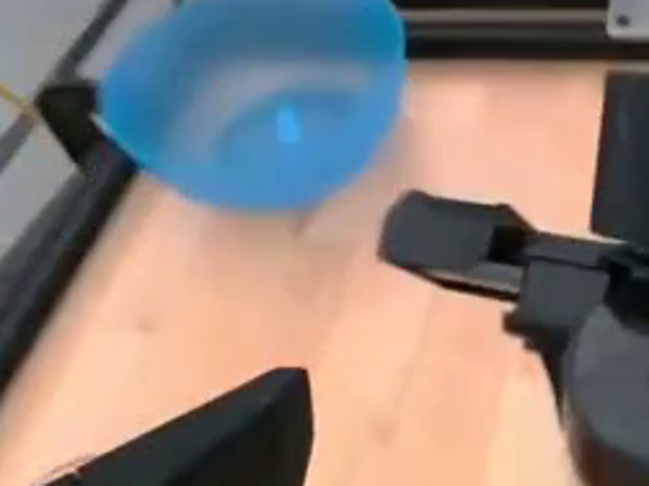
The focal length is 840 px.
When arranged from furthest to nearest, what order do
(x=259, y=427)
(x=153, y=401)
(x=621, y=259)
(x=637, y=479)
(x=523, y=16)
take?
(x=523, y=16)
(x=153, y=401)
(x=621, y=259)
(x=637, y=479)
(x=259, y=427)

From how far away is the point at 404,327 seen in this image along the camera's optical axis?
417 mm

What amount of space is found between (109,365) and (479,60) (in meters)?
0.282

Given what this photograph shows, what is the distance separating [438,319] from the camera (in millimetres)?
414

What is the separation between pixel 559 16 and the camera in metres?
0.518

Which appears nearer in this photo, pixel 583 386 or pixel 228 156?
pixel 583 386

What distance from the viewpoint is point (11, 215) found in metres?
1.914

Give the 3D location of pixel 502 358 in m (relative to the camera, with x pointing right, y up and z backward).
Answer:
(0.084, -0.055, -0.389)

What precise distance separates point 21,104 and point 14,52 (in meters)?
0.243

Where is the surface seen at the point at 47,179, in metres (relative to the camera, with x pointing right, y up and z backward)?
(-0.571, 0.135, -1.959)

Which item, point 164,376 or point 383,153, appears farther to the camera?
point 383,153

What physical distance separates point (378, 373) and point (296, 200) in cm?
10.8

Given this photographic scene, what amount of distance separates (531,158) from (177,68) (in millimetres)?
217

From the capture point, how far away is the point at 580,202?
17.03 inches

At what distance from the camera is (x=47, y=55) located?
7.468 ft

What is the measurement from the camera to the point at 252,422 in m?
0.093

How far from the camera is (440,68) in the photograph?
21.09 inches

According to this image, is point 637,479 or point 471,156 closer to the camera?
point 637,479

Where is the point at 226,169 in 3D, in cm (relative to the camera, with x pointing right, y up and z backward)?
(-5.2, 4.1, -49.5)

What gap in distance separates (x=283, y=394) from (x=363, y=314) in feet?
1.082

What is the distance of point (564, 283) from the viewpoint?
0.194 m

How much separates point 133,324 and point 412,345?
152 mm

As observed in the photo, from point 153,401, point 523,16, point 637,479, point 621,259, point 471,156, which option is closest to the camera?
point 637,479
